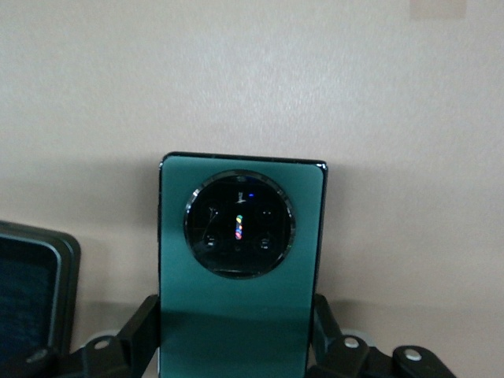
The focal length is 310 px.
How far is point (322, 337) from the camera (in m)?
0.122
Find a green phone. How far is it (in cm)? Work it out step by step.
Pixel: (240, 268)
Edges: (159, 264), (317, 270)
Size in the image = √((317 - 159)² + (270 - 264)²) = 158 px
True size ≈ 6.8 cm
Distance = focal length × true size / size in the image = 310 × 6.8 / 158 = 13.3 cm
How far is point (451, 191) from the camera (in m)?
0.138
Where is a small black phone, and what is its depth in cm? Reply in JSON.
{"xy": [27, 292], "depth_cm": 13.4}
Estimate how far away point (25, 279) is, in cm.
13.3
